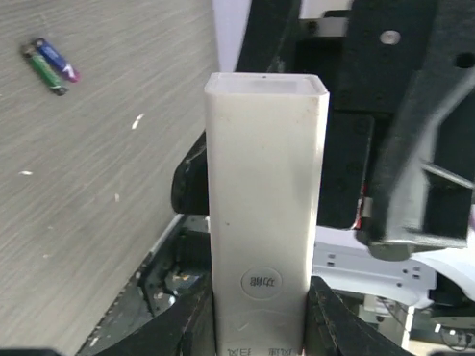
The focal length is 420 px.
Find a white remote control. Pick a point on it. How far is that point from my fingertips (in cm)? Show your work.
Where the fingertips would meet: pixel (255, 277), depth ≈ 14.9 cm
White remote control: pixel (265, 187), depth ≈ 10.6 cm
Ahead = object depth - fingertip depth = 10.6 - 14.9 = -4.3 cm
Right of the fingertips ≈ 0.4 cm
Down from the fingertips ≈ -2.8 cm
Distance = sqrt(ahead^2 + right^2 + down^2) = sqrt((-4.3)^2 + 0.4^2 + (-2.8)^2) = 5.1 cm
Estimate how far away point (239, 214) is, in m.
0.11
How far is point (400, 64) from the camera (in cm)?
16.9
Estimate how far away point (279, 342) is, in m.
0.13
